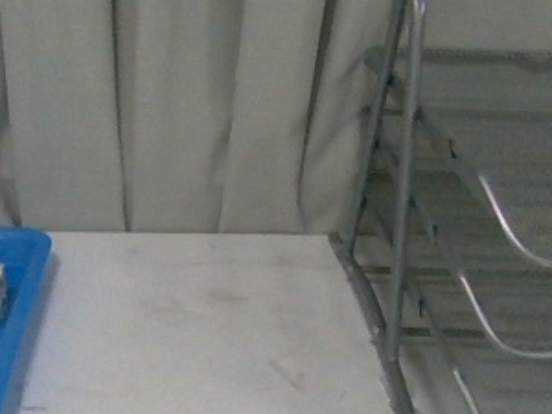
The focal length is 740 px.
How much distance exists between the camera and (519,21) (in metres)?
0.682

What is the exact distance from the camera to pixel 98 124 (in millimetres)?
677

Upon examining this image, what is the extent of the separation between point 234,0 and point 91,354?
32.1 cm

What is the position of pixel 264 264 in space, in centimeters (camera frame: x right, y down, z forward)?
(-1.2, 5.6, 71.9)

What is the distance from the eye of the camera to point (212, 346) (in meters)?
0.581

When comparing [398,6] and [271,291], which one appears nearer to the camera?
[398,6]

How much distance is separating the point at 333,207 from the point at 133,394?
12.65 inches

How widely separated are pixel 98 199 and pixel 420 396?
1.192 feet

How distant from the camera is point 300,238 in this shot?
0.777m

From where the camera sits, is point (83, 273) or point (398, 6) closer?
point (398, 6)

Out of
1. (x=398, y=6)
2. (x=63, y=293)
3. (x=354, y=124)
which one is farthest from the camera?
(x=354, y=124)

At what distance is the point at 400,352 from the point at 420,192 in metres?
0.138

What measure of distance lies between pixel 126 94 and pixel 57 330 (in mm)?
228

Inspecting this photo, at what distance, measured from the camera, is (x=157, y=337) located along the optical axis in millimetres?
584

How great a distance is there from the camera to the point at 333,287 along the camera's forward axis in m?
0.688

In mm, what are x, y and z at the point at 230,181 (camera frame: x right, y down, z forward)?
(-45, -24, 724)

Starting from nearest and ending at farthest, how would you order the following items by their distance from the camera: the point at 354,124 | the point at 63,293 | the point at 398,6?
the point at 398,6
the point at 63,293
the point at 354,124

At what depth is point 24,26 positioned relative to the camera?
2.040 ft

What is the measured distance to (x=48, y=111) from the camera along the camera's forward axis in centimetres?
66.3

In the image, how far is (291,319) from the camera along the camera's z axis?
2.067ft

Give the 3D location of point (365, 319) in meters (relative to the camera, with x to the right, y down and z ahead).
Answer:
(0.075, 0.097, 0.639)

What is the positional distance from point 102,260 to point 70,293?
70 millimetres

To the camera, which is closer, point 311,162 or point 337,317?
point 337,317
